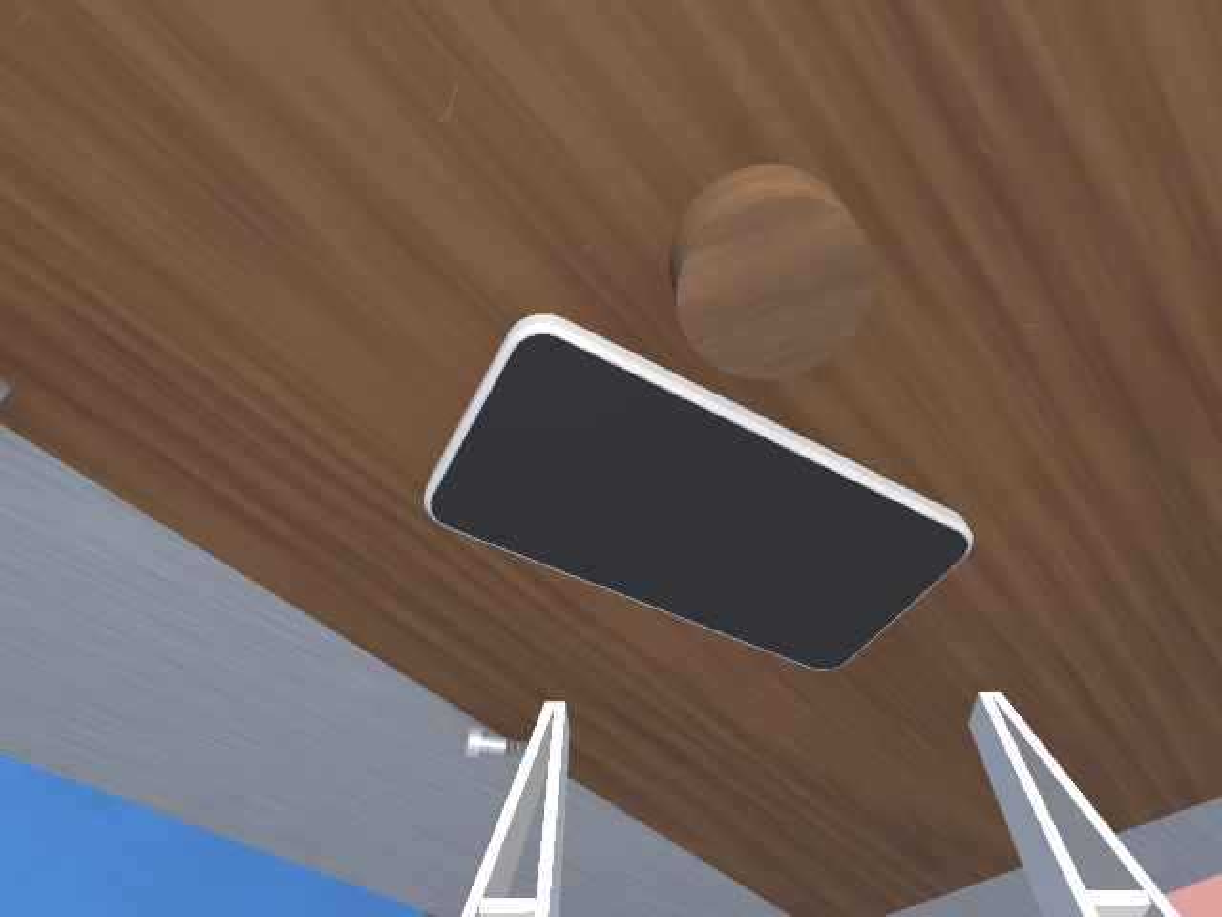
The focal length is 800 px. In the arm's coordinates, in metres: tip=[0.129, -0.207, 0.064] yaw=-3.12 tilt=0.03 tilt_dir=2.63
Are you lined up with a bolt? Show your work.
Bolt: at (491, 744)
Spot straight below the gripper: (698, 371)
Gap right in the image ≈ -0.074 m
Gap up in the image ≈ -0.145 m
Image right, in the arm's axes = (cos(yaw), sin(yaw)) = (cos(-3.12), sin(-3.12)) = (-1.000, -0.022)
Image up, in the arm's axes = (-sin(yaw), cos(yaw)) = (0.022, -1.000)
Move = gap right · image right + gap up · image up = -0.074 · (-1.000, -0.022) + (-0.145) · (0.022, -1.000) = (0.071, 0.147) m
New position = tip + move = (0.129, -0.207) + (0.071, 0.147) = (0.200, -0.060) m
Length of the move = √(0.071² + 0.147²) = 0.163 m
Lined up (within 0.02 m)? 0.163 ≥ 0.02, so no
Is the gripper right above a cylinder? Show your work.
Cylinder: at (770, 272)
Spot straight below the gripper: (698, 371)
Gap right in the image ≈ 0.013 m
Gap up in the image ≈ 0.035 m
Image right, in the arm's axes = (cos(yaw), sin(yaw)) = (cos(-3.12), sin(-3.12)) = (-1.000, -0.022)
Image up, in the arm's axes = (-sin(yaw), cos(yaw)) = (0.022, -1.000)
Move = gap right · image right + gap up · image up = 0.013 · (-1.000, -0.022) + 0.035 · (0.022, -1.000) = (-0.012, -0.035) m
New position = tip + move = (0.129, -0.207) + (-0.012, -0.035) = (0.117, -0.242) m
Length of the move = √((-0.012)² + (-0.035)²) = 0.037 m
Lined up (within 0.02 m)? 0.037 ≥ 0.02, so no
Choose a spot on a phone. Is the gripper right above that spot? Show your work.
Phone: at (684, 499)
Spot straight below the gripper: (698, 371)
Gap right in the image ≈ -0.005 m
Gap up in the image ≈ -0.036 m
Image right, in the arm's axes = (cos(yaw), sin(yaw)) = (cos(-3.12), sin(-3.12)) = (-1.000, -0.022)
Image up, in the arm's axes = (-sin(yaw), cos(yaw)) = (0.022, -1.000)
Move = gap right · image right + gap up · image up = -0.005 · (-1.000, -0.022) + (-0.036) · (0.022, -1.000) = (0.004, 0.036) m
New position = tip + move = (0.129, -0.207) + (0.004, 0.036) = (0.133, -0.171) m
Length of the move = √(0.004² + 0.036²) = 0.036 m
Lined up (within 0.02 m)? 0.036 ≥ 0.02, so no
